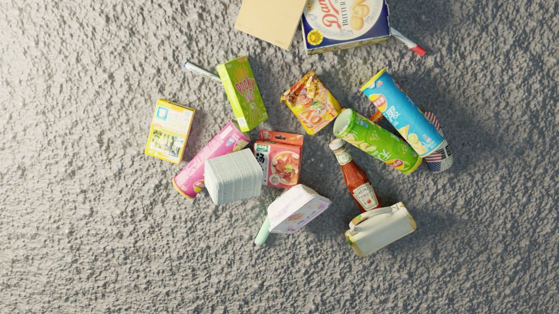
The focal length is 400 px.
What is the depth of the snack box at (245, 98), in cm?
90.8
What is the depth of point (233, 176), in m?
0.87
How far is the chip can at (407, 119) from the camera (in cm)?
90.3
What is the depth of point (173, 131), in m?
0.94
